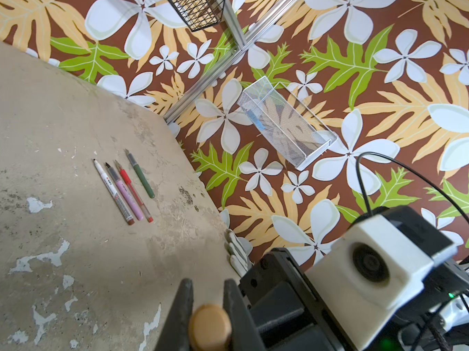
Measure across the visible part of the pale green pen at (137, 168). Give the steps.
True span ≈ 12.5 cm
Edge pixels: (126, 149), (153, 197)
Span in the image = sqrt((153 - 126)^2 + (197 - 149)^2) = 55 px
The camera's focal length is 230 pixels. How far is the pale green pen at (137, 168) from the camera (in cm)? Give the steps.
Depth = focal length * true span / span in the image = 230 * 12.5 / 55 = 52.3 cm
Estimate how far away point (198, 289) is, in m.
0.446
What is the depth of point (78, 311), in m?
0.257
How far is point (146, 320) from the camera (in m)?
0.317
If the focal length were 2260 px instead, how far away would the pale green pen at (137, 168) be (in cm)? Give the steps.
Depth = focal length * true span / span in the image = 2260 * 12.5 / 55 = 513.6 cm
